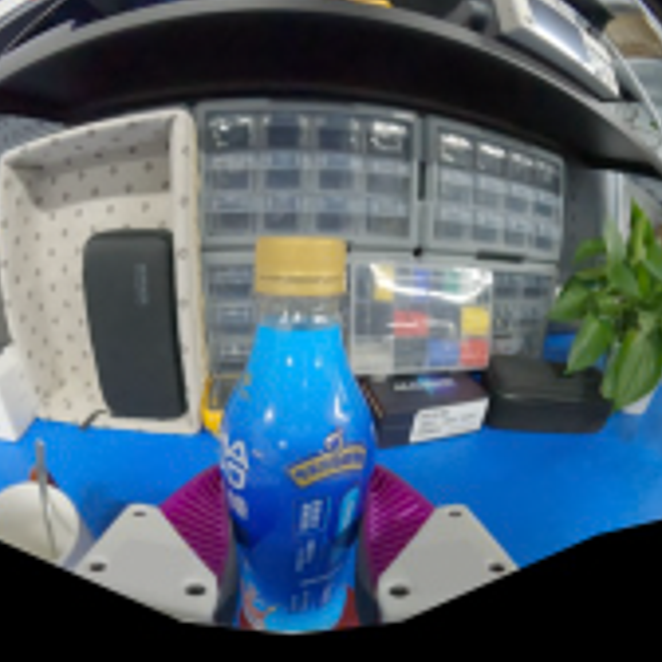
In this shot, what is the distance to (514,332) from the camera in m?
0.517

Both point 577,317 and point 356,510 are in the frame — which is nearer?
point 356,510

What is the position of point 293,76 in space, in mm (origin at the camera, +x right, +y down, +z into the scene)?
(-44, -374, 403)

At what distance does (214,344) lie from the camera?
17.35 inches

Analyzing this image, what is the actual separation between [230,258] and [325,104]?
0.227 meters

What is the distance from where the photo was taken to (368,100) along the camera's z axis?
0.487 metres

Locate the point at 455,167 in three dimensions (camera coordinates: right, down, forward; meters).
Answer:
(0.175, -0.219, 0.410)

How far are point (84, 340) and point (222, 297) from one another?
8.07 inches

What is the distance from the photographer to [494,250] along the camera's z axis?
461 millimetres

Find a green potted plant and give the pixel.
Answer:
[652, 309]

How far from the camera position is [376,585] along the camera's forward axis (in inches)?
2.58

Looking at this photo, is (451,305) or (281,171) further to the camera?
(451,305)

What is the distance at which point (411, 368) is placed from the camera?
41.9cm

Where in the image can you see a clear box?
(423,325)

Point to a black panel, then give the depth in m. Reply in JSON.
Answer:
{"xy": [132, 317], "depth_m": 0.308}

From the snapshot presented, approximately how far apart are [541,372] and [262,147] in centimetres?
46.5

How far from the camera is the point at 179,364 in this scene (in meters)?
0.344

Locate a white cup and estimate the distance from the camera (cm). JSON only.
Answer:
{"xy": [33, 514], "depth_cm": 13.7}

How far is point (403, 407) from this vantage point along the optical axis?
36.6 centimetres

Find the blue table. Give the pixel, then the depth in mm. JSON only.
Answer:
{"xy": [522, 482], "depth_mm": 301}

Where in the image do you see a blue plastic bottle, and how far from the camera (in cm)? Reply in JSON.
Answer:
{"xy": [301, 435], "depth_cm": 8.9}

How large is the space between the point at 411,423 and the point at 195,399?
24.1cm

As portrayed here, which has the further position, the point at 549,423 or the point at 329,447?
the point at 549,423
